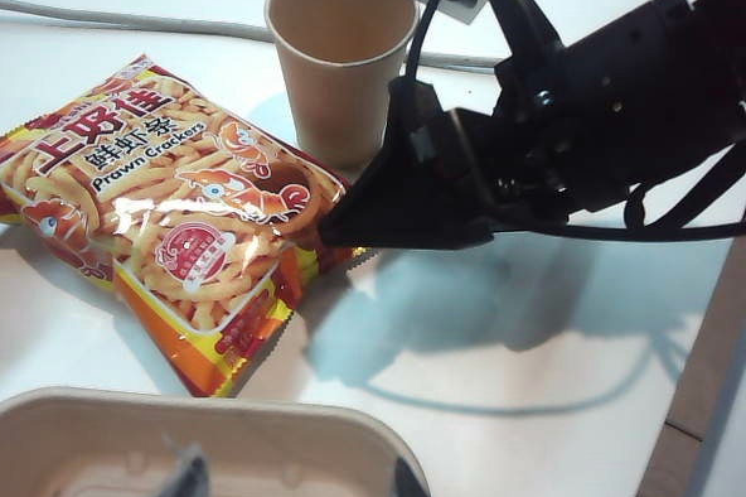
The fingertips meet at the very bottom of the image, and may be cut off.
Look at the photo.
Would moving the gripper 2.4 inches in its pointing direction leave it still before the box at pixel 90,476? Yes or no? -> Yes
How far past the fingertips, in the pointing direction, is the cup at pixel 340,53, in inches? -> 10
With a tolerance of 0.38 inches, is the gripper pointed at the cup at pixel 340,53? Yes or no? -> No
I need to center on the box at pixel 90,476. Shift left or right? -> left
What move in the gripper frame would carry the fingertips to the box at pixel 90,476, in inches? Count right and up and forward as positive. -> (-4, -5, 4)
